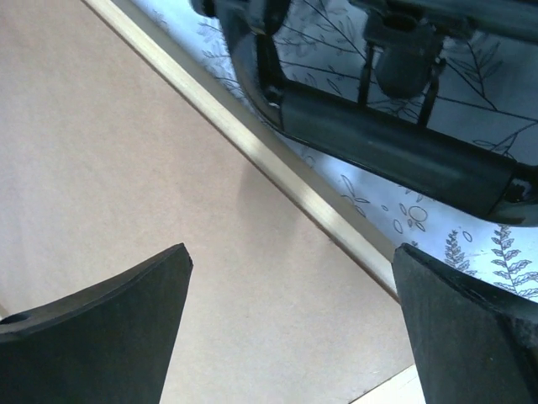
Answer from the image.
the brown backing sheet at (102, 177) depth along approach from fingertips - 3.4 inches
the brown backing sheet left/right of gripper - left
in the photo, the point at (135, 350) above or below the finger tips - below
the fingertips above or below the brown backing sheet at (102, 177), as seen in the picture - below
